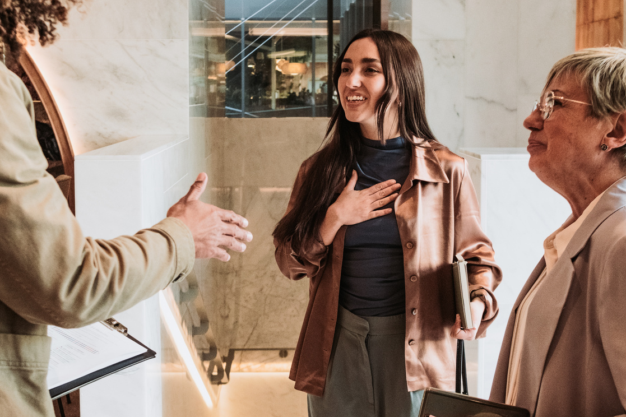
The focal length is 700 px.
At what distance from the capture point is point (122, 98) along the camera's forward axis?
393cm

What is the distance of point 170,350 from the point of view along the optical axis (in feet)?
11.5

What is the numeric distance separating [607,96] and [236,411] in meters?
6.21

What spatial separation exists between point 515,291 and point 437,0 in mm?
2074

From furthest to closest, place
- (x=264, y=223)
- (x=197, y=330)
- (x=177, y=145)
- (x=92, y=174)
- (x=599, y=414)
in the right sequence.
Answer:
(x=264, y=223)
(x=197, y=330)
(x=177, y=145)
(x=92, y=174)
(x=599, y=414)

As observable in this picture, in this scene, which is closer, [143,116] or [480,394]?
[480,394]

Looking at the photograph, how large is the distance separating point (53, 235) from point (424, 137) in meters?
1.47

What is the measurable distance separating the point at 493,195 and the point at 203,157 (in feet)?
9.00

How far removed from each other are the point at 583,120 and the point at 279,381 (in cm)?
645

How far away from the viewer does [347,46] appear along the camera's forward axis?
2.16 metres

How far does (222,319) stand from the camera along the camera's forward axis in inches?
273

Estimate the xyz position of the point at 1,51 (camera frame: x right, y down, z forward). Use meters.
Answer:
(-0.45, -0.23, 0.99)

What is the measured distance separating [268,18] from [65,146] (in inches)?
185

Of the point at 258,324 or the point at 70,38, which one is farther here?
the point at 258,324

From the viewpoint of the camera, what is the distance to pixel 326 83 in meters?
8.18

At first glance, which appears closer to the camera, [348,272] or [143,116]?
[348,272]

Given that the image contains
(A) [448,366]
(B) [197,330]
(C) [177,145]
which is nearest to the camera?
(A) [448,366]

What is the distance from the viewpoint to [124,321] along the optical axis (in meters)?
2.87

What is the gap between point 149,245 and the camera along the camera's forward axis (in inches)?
41.5

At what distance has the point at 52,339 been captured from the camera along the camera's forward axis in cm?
131

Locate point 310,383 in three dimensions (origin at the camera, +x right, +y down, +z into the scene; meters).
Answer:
(-0.01, 0.49, 1.99)

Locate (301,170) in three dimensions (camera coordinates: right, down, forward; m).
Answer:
(-0.04, -0.12, 2.28)

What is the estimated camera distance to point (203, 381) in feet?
16.8
